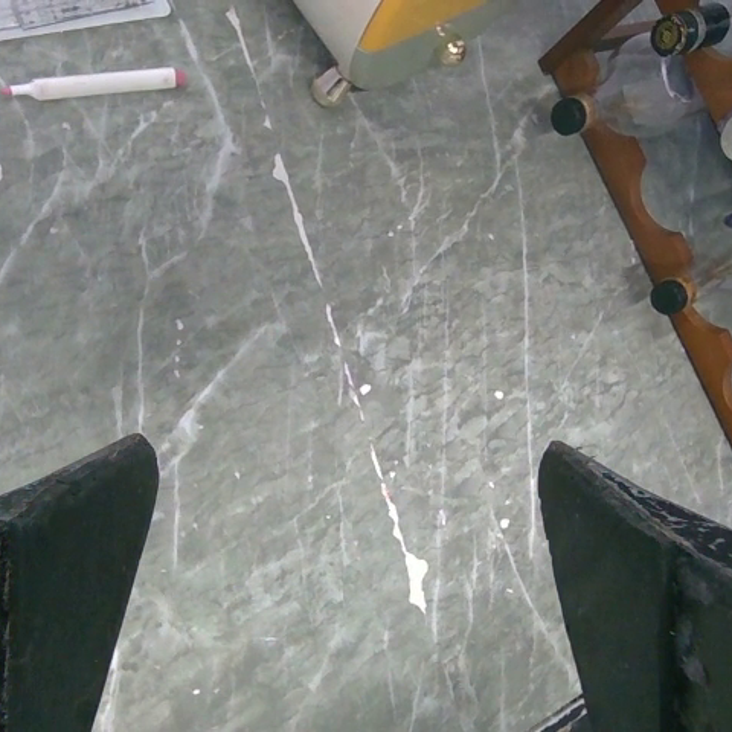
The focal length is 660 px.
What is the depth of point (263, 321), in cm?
42.9
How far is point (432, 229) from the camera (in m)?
0.509
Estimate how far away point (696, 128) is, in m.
0.694
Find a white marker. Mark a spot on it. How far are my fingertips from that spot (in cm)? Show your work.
Where the fingertips would meet: at (344, 447), depth ≈ 14.9 cm
White marker: at (147, 80), depth ≈ 42.3 cm
Forward = object depth - fingertip depth = 42.3 - 14.9 = 27.4 cm
Right of the fingertips ≈ -13.9 cm
Down from the fingertips ≈ -20.5 cm
Total distance = √(forward² + right² + down²) = √(27.4² + (-13.9)² + (-20.5)²) = 36.9 cm
